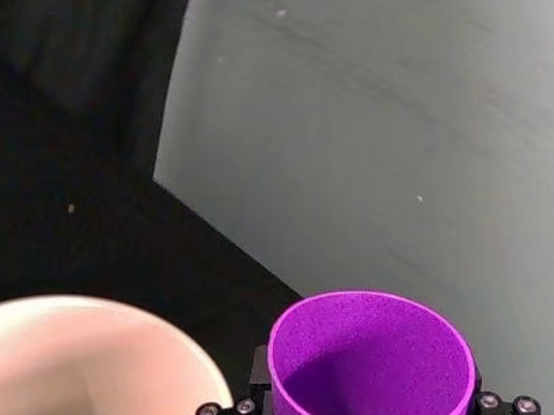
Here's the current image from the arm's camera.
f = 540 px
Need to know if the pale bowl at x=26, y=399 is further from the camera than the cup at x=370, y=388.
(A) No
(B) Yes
(B)
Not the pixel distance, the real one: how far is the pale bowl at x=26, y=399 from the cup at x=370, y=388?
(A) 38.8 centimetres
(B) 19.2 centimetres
(B)
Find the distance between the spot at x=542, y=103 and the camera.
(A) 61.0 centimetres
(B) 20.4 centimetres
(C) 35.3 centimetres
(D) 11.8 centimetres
(A)
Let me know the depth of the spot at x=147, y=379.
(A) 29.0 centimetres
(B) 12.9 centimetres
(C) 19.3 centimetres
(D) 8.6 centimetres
(A)
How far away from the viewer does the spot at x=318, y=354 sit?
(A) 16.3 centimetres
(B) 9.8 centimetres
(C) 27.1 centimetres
(A)
